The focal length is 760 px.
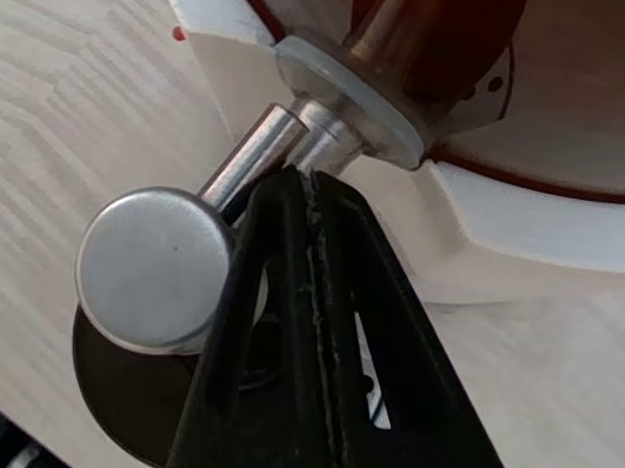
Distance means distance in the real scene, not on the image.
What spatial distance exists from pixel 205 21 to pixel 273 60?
0.015 metres

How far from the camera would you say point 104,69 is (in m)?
0.374

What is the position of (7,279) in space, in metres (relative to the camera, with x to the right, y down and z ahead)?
(-0.154, 0.023, 0.368)

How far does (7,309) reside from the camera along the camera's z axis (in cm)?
36.6

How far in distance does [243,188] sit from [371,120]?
2.2 centimetres

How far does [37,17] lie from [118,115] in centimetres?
7.0

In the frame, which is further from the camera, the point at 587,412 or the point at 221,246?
the point at 587,412

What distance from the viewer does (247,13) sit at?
13.6 centimetres

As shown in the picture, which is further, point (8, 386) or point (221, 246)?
point (8, 386)

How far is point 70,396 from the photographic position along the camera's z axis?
0.359m

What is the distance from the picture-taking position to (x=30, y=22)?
14.92 inches

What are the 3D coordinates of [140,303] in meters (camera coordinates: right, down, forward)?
(-0.024, 0.010, 0.105)

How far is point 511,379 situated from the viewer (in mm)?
352

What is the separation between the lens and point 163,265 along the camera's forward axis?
0.106 metres

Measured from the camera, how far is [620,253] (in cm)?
13.9

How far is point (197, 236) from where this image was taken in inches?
4.17

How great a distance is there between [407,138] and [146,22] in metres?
0.287

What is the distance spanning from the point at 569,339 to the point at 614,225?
0.225 m

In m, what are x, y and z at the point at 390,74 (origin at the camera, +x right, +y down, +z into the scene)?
(0.011, -0.024, 0.118)

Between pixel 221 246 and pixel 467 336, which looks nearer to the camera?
pixel 221 246

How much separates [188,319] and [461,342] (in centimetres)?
26.6
